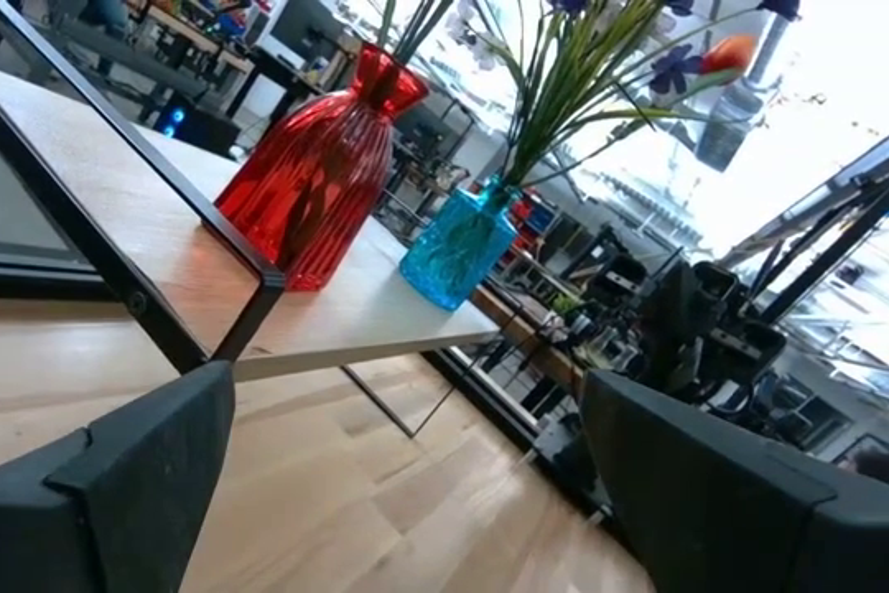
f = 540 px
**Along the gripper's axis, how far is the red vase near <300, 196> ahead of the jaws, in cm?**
About 13.9cm.

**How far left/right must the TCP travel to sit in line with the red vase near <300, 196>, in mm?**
Roughly 40mm to the left.

